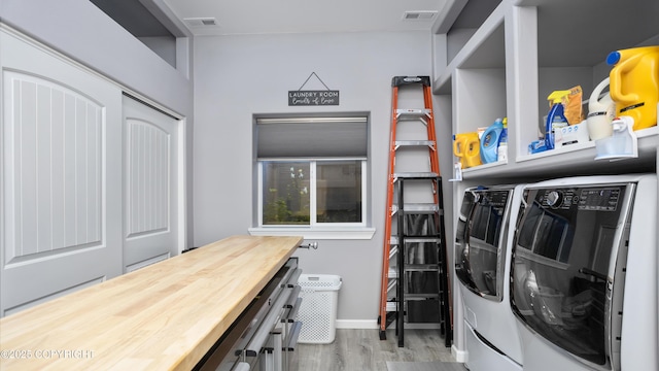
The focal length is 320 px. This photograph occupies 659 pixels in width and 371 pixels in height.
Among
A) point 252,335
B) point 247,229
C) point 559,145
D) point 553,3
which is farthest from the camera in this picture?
point 247,229

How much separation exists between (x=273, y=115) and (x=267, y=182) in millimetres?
670

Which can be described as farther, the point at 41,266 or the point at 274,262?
the point at 41,266

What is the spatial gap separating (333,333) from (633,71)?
2490 mm

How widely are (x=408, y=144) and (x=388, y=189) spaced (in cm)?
43

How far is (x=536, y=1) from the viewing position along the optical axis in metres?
1.50

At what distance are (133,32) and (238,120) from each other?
1202 millimetres

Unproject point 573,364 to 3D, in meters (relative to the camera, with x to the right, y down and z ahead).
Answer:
(0.79, 0.58, 1.04)

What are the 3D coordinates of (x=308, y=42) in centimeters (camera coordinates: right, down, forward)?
(-20, -134, 300)

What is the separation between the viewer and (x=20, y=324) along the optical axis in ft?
2.02

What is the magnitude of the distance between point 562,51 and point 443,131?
3.36 ft

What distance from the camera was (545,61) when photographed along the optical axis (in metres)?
2.38

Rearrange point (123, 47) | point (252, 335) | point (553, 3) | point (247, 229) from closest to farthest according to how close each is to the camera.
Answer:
point (252, 335)
point (553, 3)
point (123, 47)
point (247, 229)

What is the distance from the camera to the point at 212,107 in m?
3.05

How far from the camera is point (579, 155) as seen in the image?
1139 millimetres

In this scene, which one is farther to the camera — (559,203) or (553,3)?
(553,3)

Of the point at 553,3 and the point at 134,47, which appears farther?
the point at 134,47

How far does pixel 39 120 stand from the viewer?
149cm

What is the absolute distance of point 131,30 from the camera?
2877 millimetres

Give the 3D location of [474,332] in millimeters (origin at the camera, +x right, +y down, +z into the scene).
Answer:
(845, 857, 1871)

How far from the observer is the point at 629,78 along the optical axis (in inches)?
38.4

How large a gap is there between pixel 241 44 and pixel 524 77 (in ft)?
8.04

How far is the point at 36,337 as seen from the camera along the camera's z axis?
1.85ft
